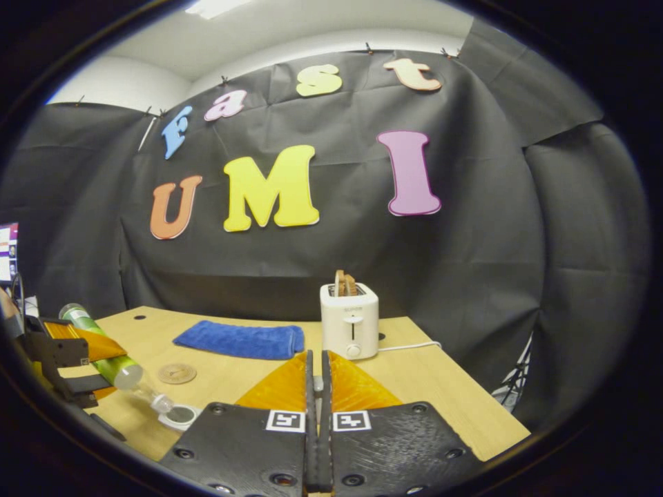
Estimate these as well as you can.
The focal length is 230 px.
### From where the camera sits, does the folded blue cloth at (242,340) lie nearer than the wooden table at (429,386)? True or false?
False.

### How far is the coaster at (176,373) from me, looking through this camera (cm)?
Close to 30.9 centimeters.

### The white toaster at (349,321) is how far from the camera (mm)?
Estimated at 409 millimeters.

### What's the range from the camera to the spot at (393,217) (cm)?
That's 60.7 centimeters.

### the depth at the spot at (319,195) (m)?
0.663 meters, roughly.

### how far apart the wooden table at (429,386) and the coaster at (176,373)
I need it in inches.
About 19.7 inches, straight-line.

